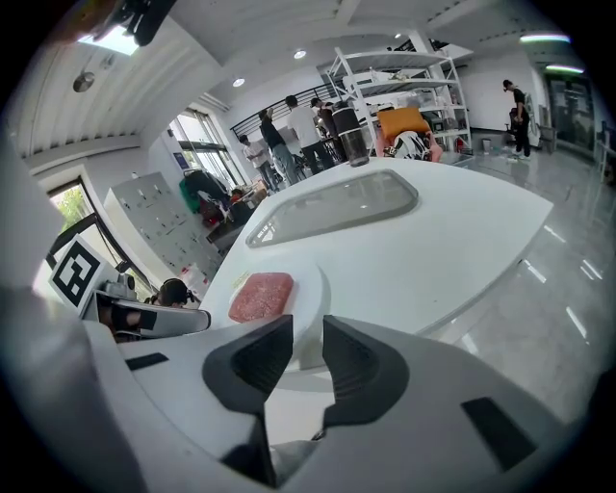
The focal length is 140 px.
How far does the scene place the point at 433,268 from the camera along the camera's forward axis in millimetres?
109

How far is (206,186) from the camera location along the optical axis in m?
2.546

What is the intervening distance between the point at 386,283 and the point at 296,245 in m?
0.154

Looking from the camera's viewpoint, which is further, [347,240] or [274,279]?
[347,240]

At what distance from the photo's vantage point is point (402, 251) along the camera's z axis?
0.457 ft

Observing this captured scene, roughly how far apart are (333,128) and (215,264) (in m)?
3.433

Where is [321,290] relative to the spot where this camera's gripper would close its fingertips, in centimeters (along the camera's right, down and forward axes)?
(2.2, -0.8, 3.8)

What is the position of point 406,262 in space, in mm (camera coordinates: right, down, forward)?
(98, 16, 128)

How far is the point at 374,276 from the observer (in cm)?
13.3

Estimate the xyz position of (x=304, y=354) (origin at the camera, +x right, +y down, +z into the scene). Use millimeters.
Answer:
(-2, 88, 102)

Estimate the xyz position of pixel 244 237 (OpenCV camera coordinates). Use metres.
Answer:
(-0.175, -0.026, 0.392)

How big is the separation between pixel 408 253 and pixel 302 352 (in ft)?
0.453

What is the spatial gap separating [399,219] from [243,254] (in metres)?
0.298

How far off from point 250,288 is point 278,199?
19.72 inches

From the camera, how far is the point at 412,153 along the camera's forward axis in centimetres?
107.8

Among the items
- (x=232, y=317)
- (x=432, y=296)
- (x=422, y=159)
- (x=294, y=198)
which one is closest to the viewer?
(x=432, y=296)

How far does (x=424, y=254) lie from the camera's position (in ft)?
0.405

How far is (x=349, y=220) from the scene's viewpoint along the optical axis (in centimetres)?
21.5

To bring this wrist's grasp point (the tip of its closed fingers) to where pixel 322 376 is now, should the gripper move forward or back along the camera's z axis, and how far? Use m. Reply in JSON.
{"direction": "back", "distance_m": 0.019}

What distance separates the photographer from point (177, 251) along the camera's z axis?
1564mm

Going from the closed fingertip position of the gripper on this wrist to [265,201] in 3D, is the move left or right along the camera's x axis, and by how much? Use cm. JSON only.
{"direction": "left", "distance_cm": 20.6}

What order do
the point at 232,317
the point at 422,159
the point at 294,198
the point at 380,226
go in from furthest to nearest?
the point at 422,159 > the point at 294,198 > the point at 380,226 > the point at 232,317

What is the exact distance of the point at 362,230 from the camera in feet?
0.646

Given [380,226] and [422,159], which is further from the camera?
[422,159]

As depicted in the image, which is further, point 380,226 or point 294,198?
point 294,198

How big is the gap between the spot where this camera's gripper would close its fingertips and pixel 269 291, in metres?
0.050

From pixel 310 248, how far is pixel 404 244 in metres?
0.126
